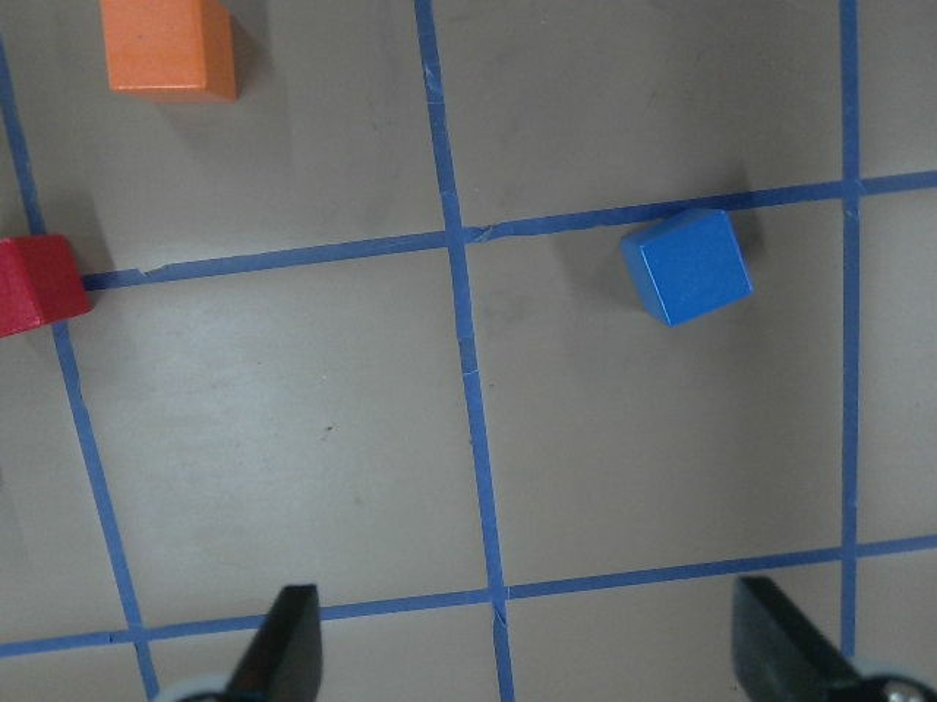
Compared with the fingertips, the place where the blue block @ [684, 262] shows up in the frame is higher.
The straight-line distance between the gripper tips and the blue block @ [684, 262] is 25 centimeters.
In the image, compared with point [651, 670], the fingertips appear higher.
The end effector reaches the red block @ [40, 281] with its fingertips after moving 25 centimeters to the left, 7 centimeters up and 22 centimeters forward.
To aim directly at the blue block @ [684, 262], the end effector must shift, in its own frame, up.
